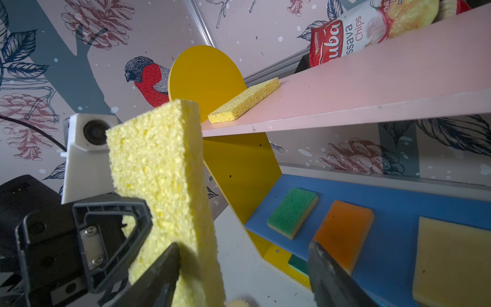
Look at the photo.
In a selfie-style mirrored version of this photo, is the orange sponge at 341,233 on the left side?
Options: no | yes
-> yes
If this photo were flipped top-to-bottom, would the yellow sponge at 231,111 appear to the left or right of the orange sponge at 341,233?
Options: right | left
-> left
To bring the camera into contact with one of the yellow sponge at 231,111 or the green sponge at 287,219, which needs more travel?
Options: the green sponge | the yellow sponge
-> the green sponge
Which fits the blank to make this true, closer to or farther from: 'the yellow sponge at 231,111 is ___ the camera than the green sponge at 287,219'?
Options: farther from | closer to
-> closer to
Suppose the picture is drawn on a screen starting at its top row. Which shows up first, the yellow sponge at 231,111 or the green sponge at 287,219?
Options: the yellow sponge | the green sponge
-> the yellow sponge
